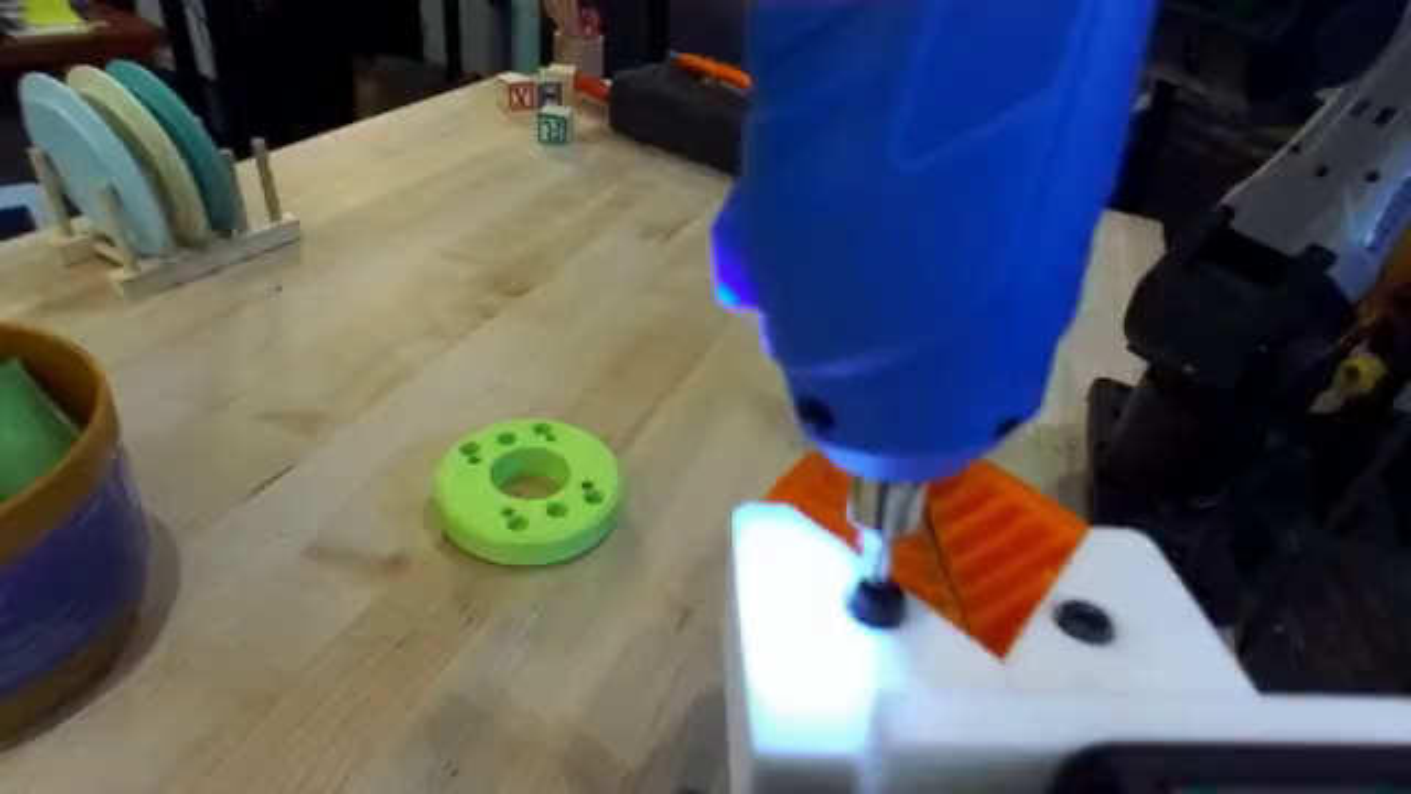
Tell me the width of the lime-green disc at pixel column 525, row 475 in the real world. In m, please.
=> Looks like 0.085m.
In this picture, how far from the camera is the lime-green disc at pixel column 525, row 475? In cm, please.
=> It's 40.7cm away.
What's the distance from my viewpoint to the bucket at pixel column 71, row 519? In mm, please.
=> I'd estimate 253mm.
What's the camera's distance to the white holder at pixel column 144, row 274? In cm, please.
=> About 50.0cm from the camera.
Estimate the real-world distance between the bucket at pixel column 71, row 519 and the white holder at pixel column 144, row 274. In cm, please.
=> ~31.1cm
